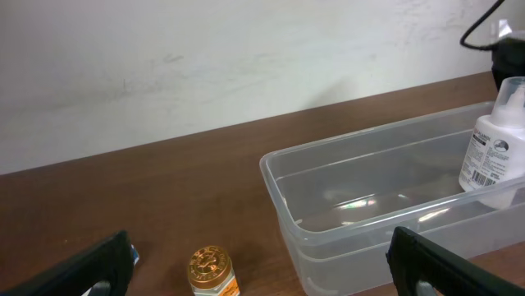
| gripper line to the jar at column 210, row 268, vertical (wrist cam) | Down by 12.4 cm |
| gripper approach distance the container at column 363, row 182 | 21.8 cm |
| the jar at column 210, row 268 forward separation from the jaw tips along the gripper's axis | 9.2 cm |
| the white bottle at column 495, row 157 distance from viewpoint | 26.8 cm |
